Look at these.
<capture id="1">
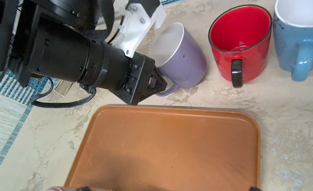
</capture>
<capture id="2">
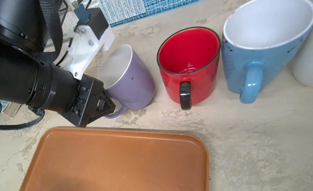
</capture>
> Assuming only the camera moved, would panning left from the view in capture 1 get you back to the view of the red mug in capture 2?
no
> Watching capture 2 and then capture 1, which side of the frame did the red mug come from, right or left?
left
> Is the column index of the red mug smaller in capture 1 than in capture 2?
no
